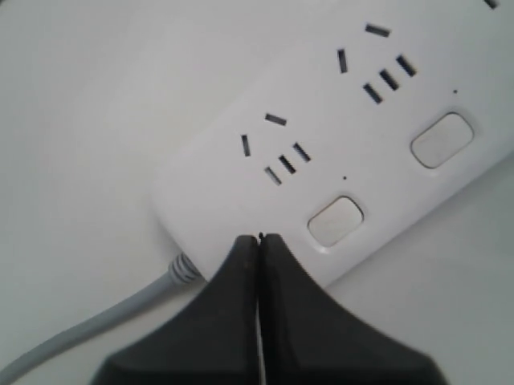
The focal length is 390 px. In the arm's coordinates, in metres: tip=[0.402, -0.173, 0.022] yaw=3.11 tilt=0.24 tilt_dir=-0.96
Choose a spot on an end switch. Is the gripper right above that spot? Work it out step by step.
End switch: at (336, 221)
Where the gripper would land: (273, 237)
Gap right in the picture ≈ 0.023 m
Gap up in the picture ≈ 0.015 m
Picture right, in the arm's axes = (cos(yaw), sin(yaw)) = (cos(3.11), sin(3.11)) = (-1.000, 0.032)
Picture up, in the arm's axes = (-sin(yaw), cos(yaw)) = (-0.032, -1.000)
Move = gap right × picture right + gap up × picture up = 0.023 × (-1.000, 0.032) + 0.015 × (-0.032, -1.000) = (-0.023, -0.014) m
Target = tip + move = (0.402, -0.173) + (-0.023, -0.014) = (0.379, -0.187) m
Length of the move = √((-0.023)² + (-0.014)²) = 0.027 m
Lined up (within 0.02 m)? 0.027 ≥ 0.02, so no
